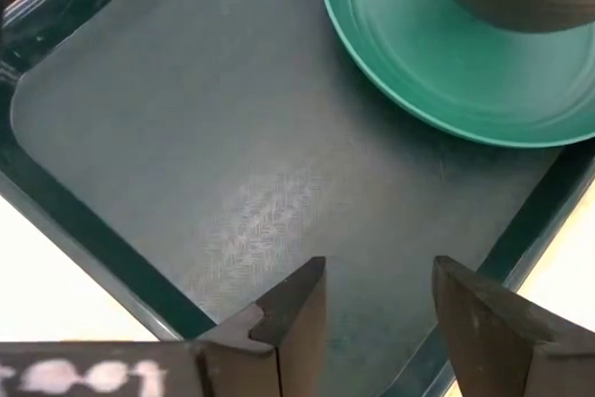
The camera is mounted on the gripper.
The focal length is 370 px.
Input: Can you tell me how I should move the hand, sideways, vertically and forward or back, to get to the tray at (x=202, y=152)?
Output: 109 mm to the left, 7 mm up, 145 mm forward
